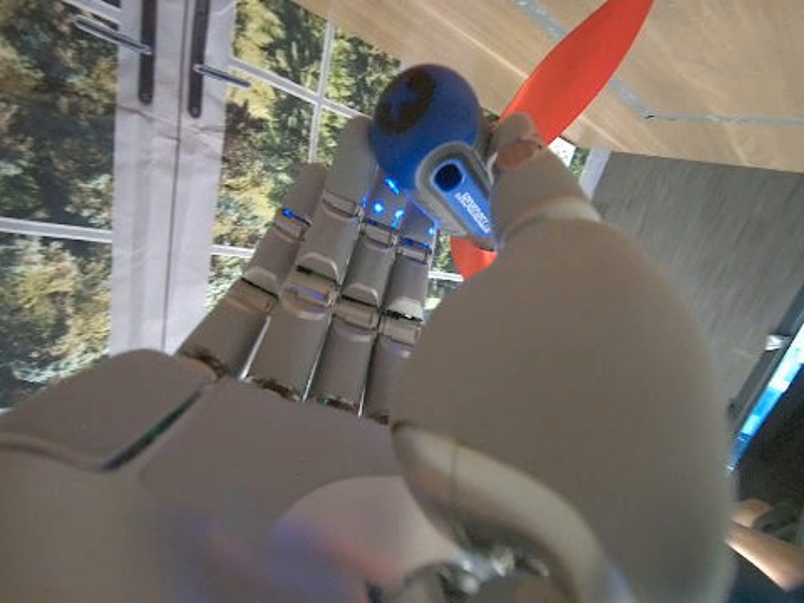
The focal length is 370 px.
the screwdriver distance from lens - 101 millimetres
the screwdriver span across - 30 millimetres
